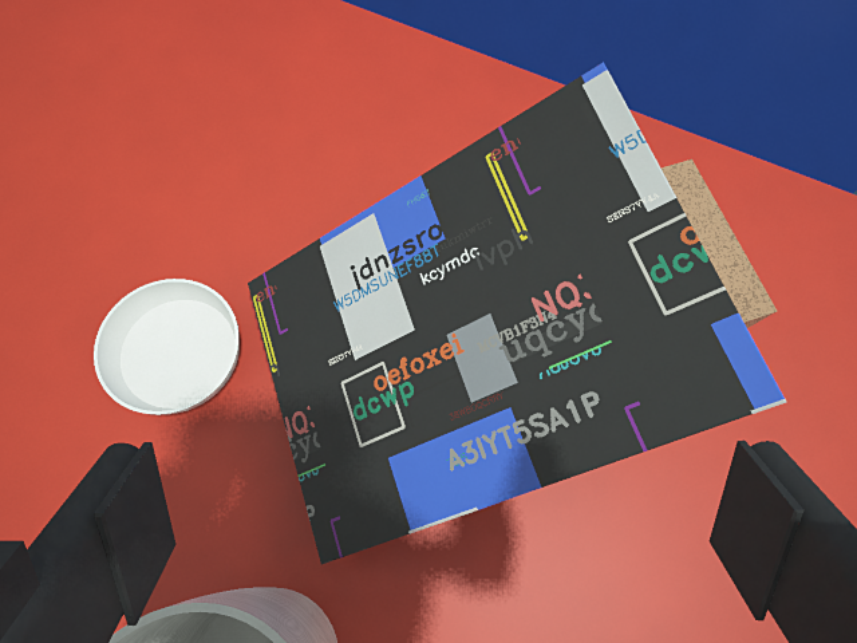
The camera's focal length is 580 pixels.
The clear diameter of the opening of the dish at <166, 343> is 5.4 cm.
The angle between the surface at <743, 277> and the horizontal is 0°.
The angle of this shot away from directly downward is 19°.
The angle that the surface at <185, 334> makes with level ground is 0°.
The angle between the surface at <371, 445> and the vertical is 59°.
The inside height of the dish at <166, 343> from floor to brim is 1.2 cm.
